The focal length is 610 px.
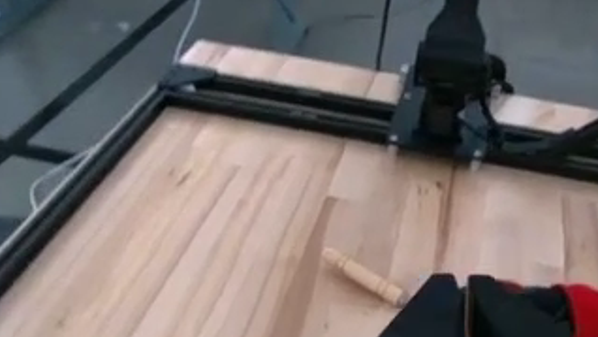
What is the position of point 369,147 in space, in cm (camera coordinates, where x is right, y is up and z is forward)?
(9.3, 2.7, 79.4)

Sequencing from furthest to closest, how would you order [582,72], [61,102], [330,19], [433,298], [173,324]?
[330,19]
[582,72]
[61,102]
[173,324]
[433,298]

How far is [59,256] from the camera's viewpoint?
2.121 feet

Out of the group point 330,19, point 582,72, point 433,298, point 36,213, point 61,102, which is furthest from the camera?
point 330,19

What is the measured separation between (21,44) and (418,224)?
2.61 meters

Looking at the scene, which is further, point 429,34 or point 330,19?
point 330,19

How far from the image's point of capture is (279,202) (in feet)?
2.33

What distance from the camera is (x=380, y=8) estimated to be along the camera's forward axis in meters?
3.23

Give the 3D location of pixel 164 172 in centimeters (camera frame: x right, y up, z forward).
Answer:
(-15.3, -0.6, 75.3)

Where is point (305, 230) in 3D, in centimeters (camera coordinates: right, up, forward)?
(0.9, -6.8, 67.2)

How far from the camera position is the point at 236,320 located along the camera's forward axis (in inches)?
22.75

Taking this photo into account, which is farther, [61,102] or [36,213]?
[61,102]

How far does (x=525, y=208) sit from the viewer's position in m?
0.70

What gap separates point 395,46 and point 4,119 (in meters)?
1.63

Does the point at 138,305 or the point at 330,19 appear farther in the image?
the point at 330,19

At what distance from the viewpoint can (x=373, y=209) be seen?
0.70 m

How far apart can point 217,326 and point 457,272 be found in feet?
0.81

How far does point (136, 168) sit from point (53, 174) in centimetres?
152.3

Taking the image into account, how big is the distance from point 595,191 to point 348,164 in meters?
0.32

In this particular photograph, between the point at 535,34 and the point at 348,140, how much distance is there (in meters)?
2.60

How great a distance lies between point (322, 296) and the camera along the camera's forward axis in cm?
59.8

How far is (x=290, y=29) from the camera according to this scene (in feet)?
9.47

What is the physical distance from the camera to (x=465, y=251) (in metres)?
0.65
